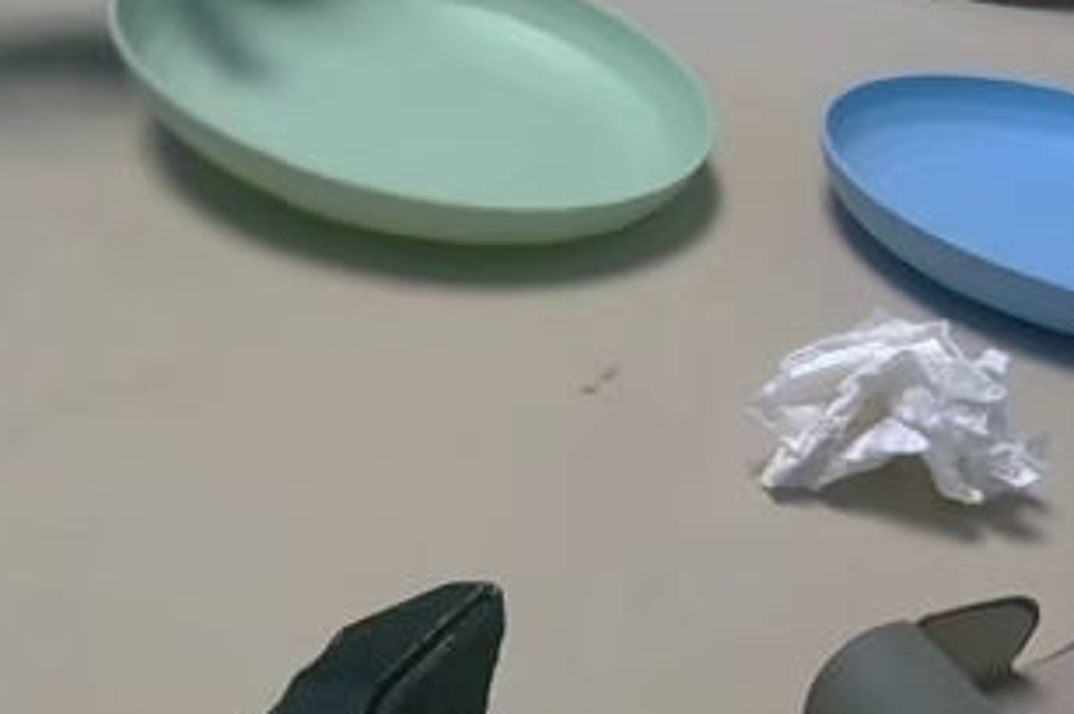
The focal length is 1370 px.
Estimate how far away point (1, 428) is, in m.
0.288
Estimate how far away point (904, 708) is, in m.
0.241
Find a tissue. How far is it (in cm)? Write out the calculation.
Position in the image: (855, 400)
Edges: (758, 395), (1005, 413)
Apparent size = √((1005 − 758)² + (413 − 395)²) = 248 px
Real size ≈ 5.8 cm
Distance = focal length × real size / apparent size = 1370 × 5.8 / 248 = 32.0 cm
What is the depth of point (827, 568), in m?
0.306
